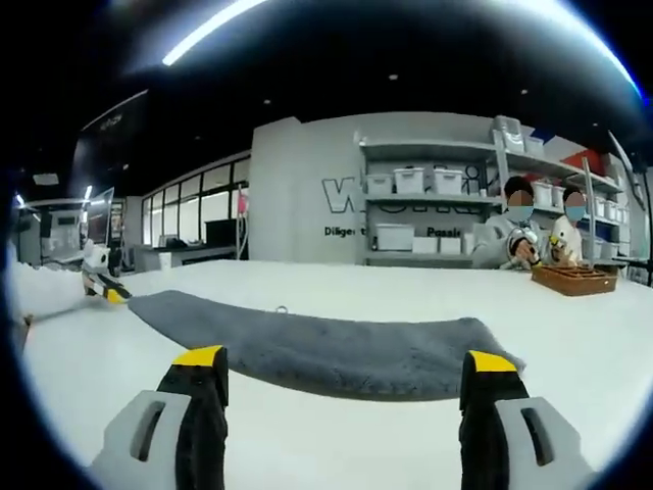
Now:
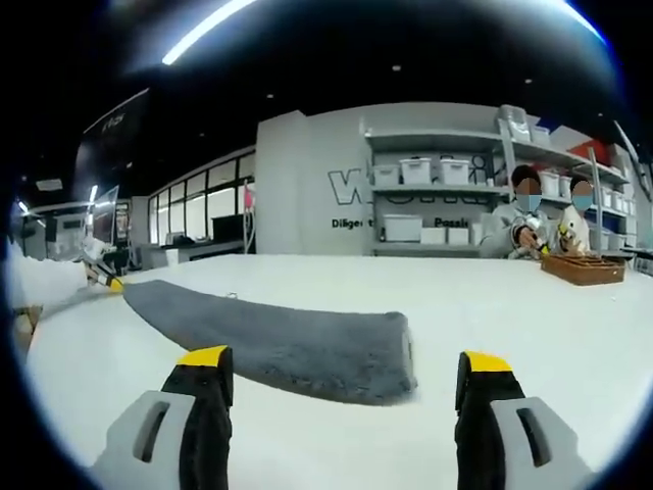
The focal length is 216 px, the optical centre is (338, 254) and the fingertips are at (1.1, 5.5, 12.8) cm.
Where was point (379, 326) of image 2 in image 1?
[377, 333]
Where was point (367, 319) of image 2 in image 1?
[366, 326]
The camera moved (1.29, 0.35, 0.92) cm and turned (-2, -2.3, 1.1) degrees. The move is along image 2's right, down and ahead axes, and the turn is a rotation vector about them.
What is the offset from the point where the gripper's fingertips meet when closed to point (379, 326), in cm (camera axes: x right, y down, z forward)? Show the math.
Match in image 1: (377, 333)
Lens distortion: small
With the camera's turn undone = (377, 333) rotated by (2, 2.3, -1.1) degrees = (387, 324)
Disparity in x = 387 − 379 = 8 px, too small to triangulate
Depth ≈ 26.5 cm
Right of the camera ≈ 5.3 cm
Down from the camera ≈ 9.3 cm
Offset = (right, down, depth) − fingertips = (5.3, 9.3, 26.5) − (1.1, 5.5, 12.8) = (4.2, 3.8, 13.7) cm
Between the fingers? no
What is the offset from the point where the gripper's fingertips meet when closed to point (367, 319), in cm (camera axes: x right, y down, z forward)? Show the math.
Match in image 1: (366, 326)
Lens distortion: small
With the camera's turn undone = (366, 326) rotated by (2, 2.3, -1.1) degrees = (376, 317)
Disparity in x = 376 − 367 = 9 px, too small to triangulate
Depth ≈ 28.5 cm
Right of the camera ≈ 4.0 cm
Down from the camera ≈ 8.9 cm
Offset = (right, down, depth) − fingertips = (4.0, 8.9, 28.5) − (1.1, 5.5, 12.8) = (2.9, 3.4, 15.7) cm
Between the fingers? no
